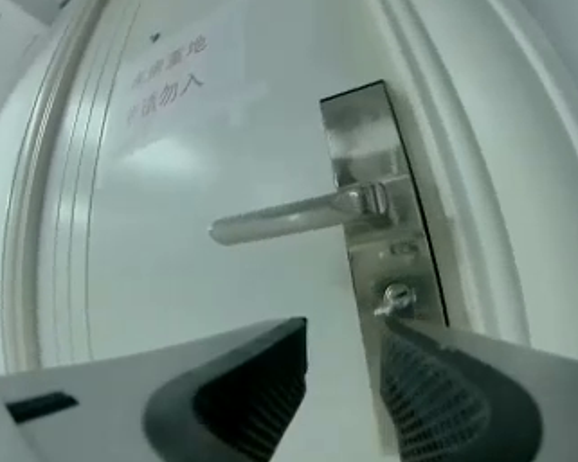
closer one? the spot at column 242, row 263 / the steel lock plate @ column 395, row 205 the steel lock plate @ column 395, row 205
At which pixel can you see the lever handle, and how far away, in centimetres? column 290, row 216, 19 cm
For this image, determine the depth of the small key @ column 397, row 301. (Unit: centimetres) about 20 cm
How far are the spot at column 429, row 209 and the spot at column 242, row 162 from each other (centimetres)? about 20 cm
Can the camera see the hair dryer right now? no
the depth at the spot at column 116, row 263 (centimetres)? about 38 cm
